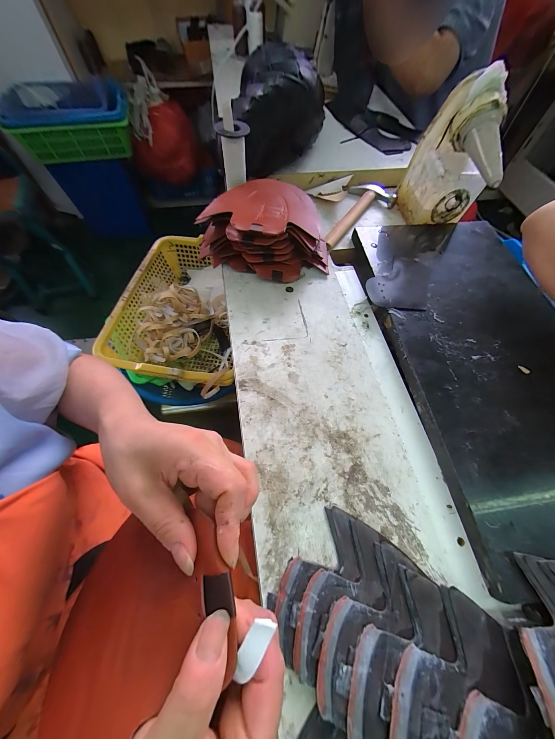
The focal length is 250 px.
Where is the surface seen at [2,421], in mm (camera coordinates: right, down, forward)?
(-200, 38, 180)

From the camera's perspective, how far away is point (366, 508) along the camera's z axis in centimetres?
30.7

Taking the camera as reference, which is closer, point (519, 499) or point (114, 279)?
point (519, 499)

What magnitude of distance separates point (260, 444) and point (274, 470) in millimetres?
38

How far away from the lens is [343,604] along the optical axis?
254 millimetres

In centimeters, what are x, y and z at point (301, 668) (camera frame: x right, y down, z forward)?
(2.3, 28.5, 23.6)

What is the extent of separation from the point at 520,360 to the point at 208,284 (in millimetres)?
780

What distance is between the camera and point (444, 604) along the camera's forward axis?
0.254 m

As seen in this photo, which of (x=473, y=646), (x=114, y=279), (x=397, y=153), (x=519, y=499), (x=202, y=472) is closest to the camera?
(x=202, y=472)

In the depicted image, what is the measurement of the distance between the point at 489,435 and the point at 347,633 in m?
0.286

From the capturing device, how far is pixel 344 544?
28.8 centimetres

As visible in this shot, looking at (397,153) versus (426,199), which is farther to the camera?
(397,153)

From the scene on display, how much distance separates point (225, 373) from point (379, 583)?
437 millimetres

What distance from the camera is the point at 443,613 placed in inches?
9.90

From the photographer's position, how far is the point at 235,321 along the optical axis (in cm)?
42.1

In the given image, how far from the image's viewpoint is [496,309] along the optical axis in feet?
1.431

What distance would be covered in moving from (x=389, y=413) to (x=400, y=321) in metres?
0.156

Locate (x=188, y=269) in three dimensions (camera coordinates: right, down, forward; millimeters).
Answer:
(-308, -349, 861)

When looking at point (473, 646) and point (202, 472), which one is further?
point (473, 646)

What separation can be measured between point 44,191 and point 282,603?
240.3cm

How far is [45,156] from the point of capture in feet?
3.752

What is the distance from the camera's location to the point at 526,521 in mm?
284

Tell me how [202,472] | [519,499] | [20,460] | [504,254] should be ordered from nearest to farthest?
[202,472], [20,460], [519,499], [504,254]
